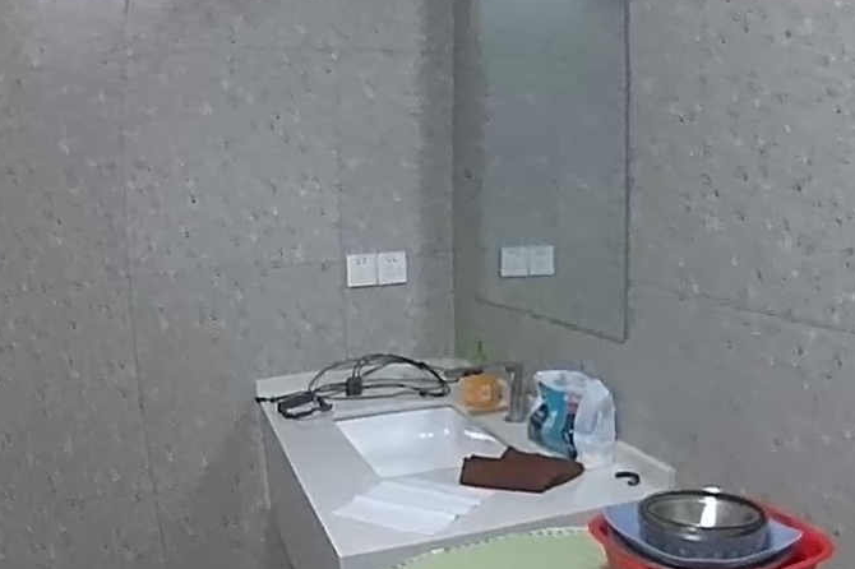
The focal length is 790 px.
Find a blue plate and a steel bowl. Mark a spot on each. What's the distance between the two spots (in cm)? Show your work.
Blue plate: at (624, 517), depth ≈ 84.5 cm
Steel bowl: at (702, 523), depth ≈ 83.2 cm
Offset in the image plane ≈ 8.4 cm
Depth offset = 84.5 − 83.2 = 1.3 cm
Total distance = √(offset in the image plane² + depth offset²) = √(8.4² + 1.3²) = 8.5 cm
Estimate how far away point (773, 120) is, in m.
1.038
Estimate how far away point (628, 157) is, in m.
1.388
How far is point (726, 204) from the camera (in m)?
1.168
